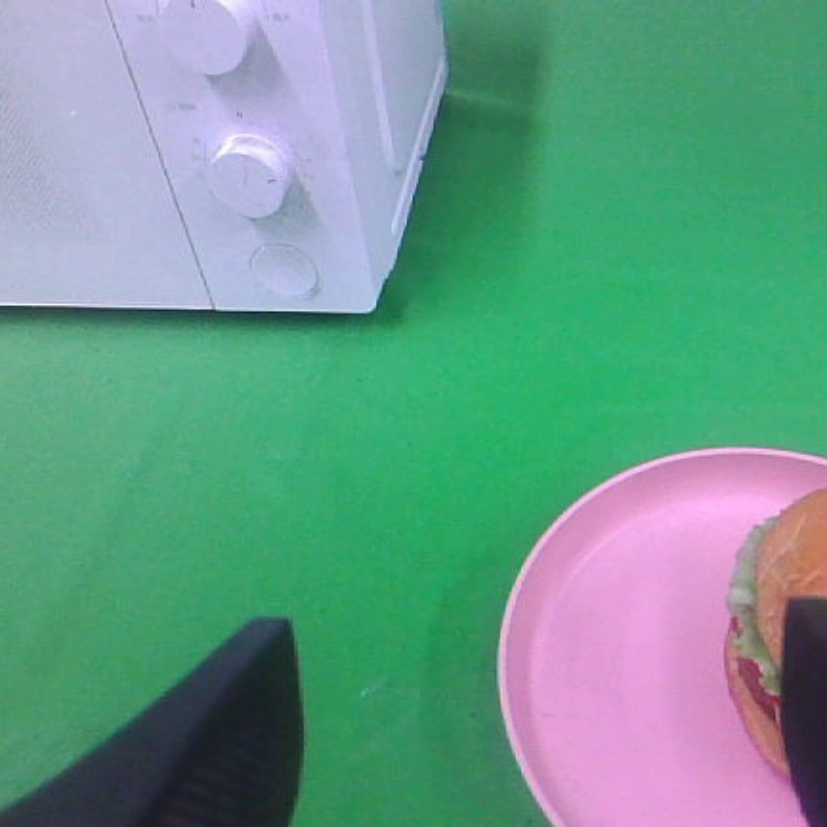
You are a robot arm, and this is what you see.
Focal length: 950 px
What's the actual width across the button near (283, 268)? 34 millimeters
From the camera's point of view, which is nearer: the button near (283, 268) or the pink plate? the pink plate
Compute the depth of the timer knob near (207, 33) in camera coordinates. 401 millimeters
